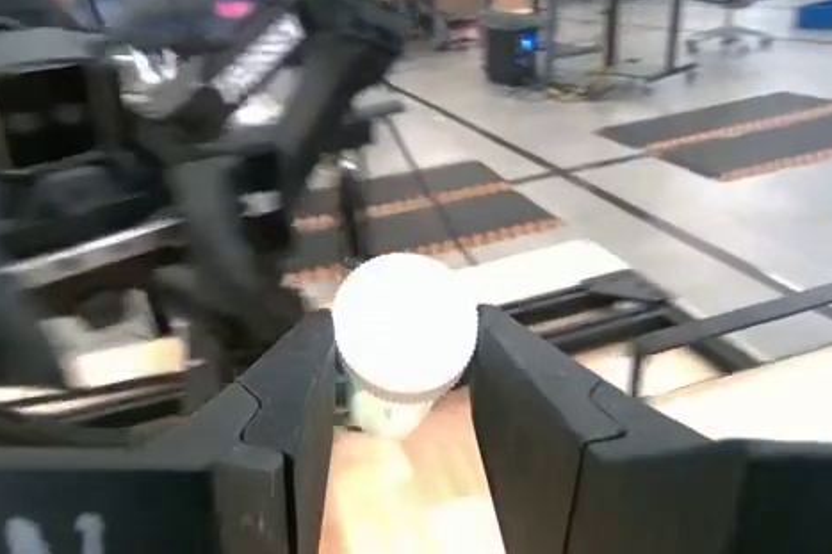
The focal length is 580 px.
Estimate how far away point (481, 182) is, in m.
3.06
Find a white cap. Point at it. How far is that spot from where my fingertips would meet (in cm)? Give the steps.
Where the fingertips would meet: at (396, 335), depth: about 10.9 cm
White cap: at (407, 316), depth: about 9.7 cm
Forward = object depth - fingertip depth = 9.7 - 10.9 = -1.2 cm
Right of the fingertips: about 0.1 cm
Down from the fingertips: about -0.5 cm
Total distance = sqrt(forward^2 + right^2 + down^2) = sqrt((-1.2)^2 + 0.1^2 + (-0.5)^2) = 1.3 cm
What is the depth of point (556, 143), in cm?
341.3
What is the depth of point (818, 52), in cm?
430.6
